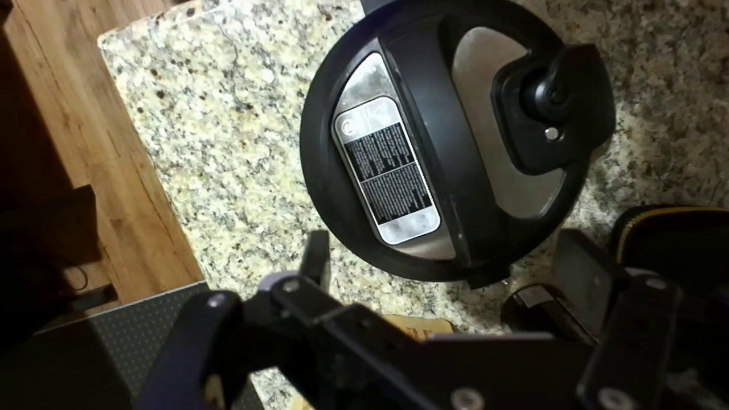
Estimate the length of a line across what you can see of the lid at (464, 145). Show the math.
Actual size ~ 21.6 cm
Edges: (319, 67), (573, 204)
Size in pixels = sqrt((573 - 319)**2 + (204 - 67)**2) = 289 px
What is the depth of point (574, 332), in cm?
30.0
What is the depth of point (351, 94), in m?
0.295
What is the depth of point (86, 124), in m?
1.188
